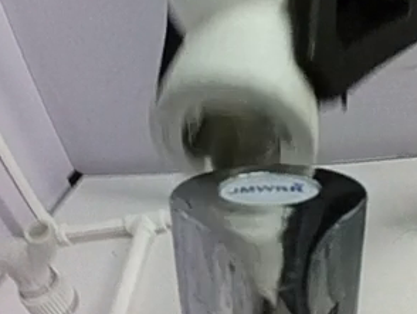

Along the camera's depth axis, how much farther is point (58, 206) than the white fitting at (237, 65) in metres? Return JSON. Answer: {"value_m": 0.882}
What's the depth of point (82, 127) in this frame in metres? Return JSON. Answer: {"value_m": 0.967}
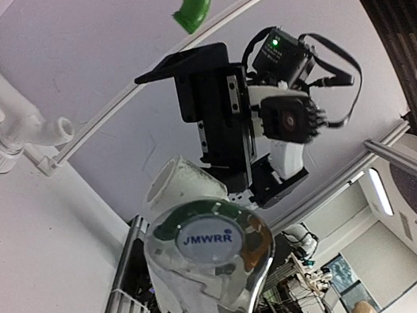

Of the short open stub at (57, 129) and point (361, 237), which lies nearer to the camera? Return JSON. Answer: {"value": "short open stub at (57, 129)"}
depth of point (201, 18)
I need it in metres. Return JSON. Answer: {"value_m": 0.166}
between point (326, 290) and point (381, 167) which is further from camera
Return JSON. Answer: {"value": "point (381, 167)"}
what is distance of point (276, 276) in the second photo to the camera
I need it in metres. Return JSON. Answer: {"value_m": 2.860}
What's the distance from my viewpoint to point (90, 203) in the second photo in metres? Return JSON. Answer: {"value_m": 0.655}
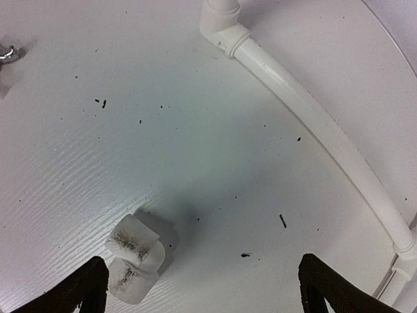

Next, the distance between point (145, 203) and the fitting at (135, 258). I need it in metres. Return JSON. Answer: {"value_m": 0.051}
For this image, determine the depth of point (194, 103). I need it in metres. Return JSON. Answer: {"value_m": 0.198}
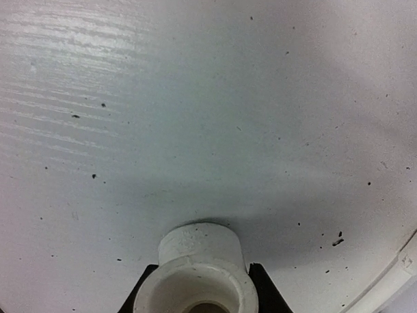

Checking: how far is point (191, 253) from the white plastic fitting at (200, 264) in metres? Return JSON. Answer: {"value_m": 0.013}
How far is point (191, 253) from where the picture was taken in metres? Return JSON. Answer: {"value_m": 0.080}
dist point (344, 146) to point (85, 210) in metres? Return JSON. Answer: {"value_m": 0.111}
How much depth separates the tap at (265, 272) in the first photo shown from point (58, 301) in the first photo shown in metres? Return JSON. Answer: {"value_m": 0.260}
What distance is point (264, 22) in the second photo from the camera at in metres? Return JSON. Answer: {"value_m": 0.636}
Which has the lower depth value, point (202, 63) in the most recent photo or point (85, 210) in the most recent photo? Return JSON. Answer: {"value": "point (202, 63) in the most recent photo"}
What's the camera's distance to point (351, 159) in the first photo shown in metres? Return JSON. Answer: {"value_m": 0.778}
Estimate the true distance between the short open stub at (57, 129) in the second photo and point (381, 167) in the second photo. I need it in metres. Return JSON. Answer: {"value_m": 4.131}
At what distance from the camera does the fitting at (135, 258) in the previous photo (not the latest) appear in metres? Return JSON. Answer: {"value_m": 0.143}
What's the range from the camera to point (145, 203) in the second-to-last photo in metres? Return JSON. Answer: {"value_m": 0.182}
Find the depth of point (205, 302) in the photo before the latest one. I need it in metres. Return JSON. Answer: {"value_m": 0.174}
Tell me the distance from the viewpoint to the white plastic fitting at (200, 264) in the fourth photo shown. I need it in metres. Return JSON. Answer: {"value_m": 0.068}
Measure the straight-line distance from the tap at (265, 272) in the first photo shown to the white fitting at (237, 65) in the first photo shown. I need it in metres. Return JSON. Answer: {"value_m": 0.046}
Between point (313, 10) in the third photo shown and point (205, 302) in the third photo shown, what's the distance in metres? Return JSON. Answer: {"value_m": 0.368}
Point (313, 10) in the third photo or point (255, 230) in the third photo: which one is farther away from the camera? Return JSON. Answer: {"value": "point (313, 10) in the third photo"}
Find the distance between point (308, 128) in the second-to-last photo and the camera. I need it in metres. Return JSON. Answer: {"value_m": 0.201}
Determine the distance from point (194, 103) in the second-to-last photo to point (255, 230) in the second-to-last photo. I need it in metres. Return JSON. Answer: {"value_m": 0.126}
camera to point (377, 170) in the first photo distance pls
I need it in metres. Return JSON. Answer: {"value_m": 0.719}
